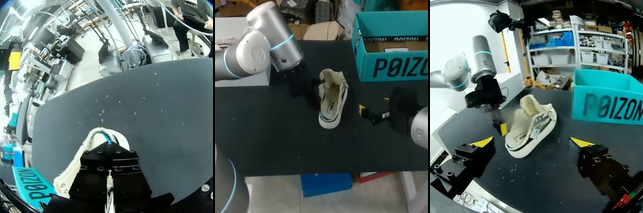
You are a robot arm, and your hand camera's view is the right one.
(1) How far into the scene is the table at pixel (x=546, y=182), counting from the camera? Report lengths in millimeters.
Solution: Depth: 213 millimeters.
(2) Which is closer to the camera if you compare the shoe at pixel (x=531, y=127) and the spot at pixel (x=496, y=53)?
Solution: The closer one is the shoe at pixel (x=531, y=127).
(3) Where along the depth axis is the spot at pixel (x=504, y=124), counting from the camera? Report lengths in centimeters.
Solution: It's roughly 28.8 centimeters from the lens.
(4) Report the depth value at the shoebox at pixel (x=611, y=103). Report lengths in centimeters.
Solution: Roughly 30.2 centimeters.
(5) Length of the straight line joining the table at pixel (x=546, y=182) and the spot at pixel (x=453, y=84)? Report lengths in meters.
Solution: About 0.446 meters, straight-line.
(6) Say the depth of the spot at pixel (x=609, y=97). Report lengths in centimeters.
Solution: It's 29.5 centimeters away.
